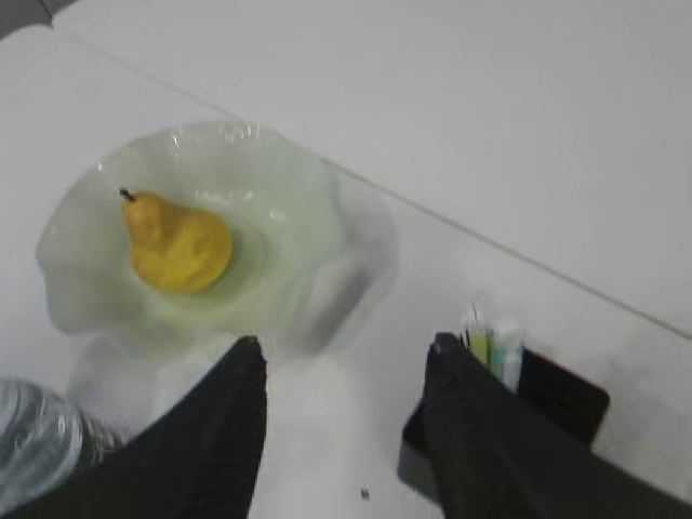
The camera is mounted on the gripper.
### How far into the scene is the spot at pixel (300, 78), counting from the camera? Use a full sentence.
In camera coordinates, the spot at pixel (300, 78) has a depth of 564 millimetres.

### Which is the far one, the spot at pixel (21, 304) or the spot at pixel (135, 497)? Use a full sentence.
Given the spot at pixel (21, 304) and the spot at pixel (135, 497), the farther one from the lens is the spot at pixel (21, 304).

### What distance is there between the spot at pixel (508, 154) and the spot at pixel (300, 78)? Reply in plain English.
Straight-line distance, the spot at pixel (508, 154) to the spot at pixel (300, 78): 234 millimetres.

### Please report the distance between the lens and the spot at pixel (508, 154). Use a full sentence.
The depth of the spot at pixel (508, 154) is 477 millimetres.

